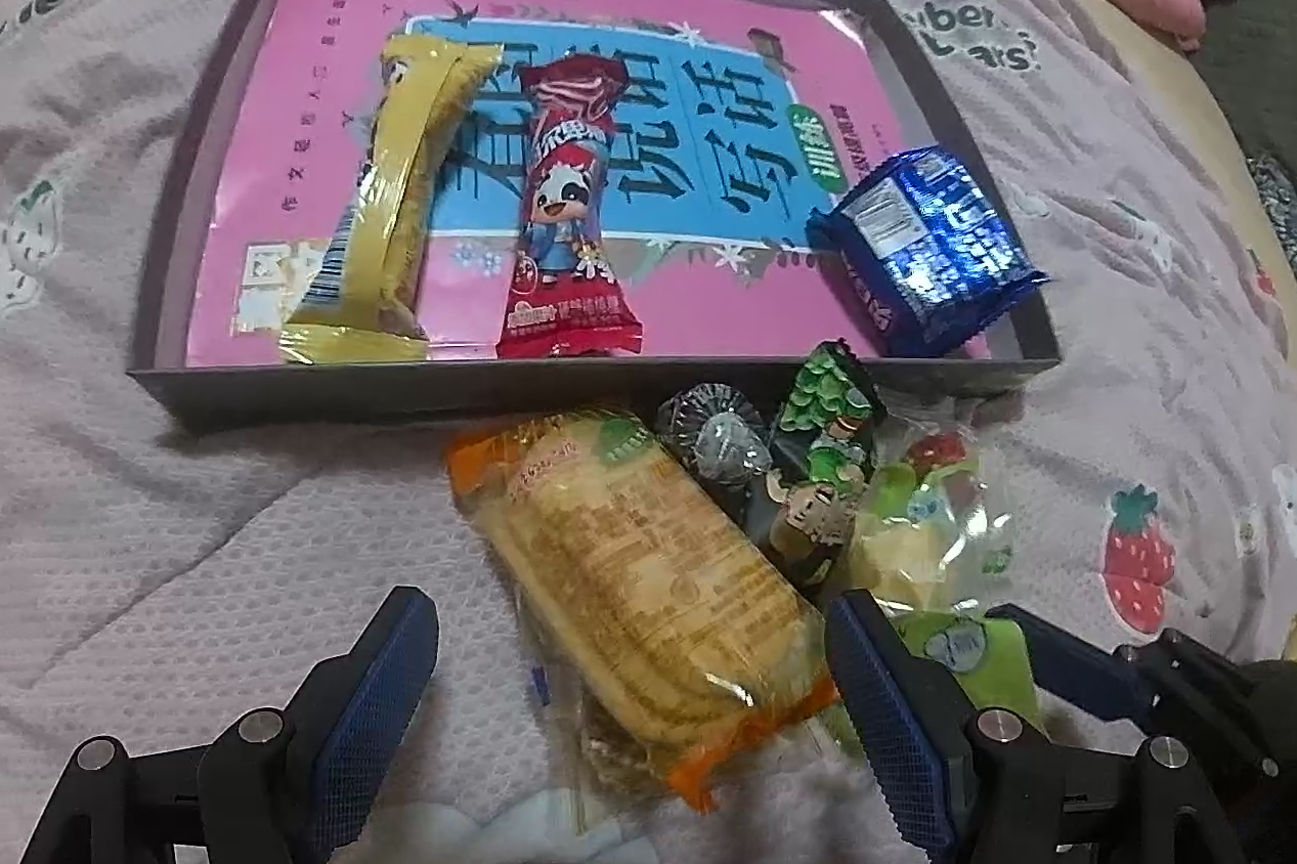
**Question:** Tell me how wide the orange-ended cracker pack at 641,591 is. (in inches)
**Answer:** 1.9 inches

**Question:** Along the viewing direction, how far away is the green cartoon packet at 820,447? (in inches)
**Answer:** 6.4 inches

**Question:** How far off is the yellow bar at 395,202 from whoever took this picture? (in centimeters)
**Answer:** 14.5 centimeters

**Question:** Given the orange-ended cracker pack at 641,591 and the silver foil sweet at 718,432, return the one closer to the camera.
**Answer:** The orange-ended cracker pack

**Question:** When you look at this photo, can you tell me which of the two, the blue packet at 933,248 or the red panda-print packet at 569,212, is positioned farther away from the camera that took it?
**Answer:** The blue packet

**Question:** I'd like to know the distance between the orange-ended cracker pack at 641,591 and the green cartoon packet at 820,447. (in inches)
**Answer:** 2.6 inches

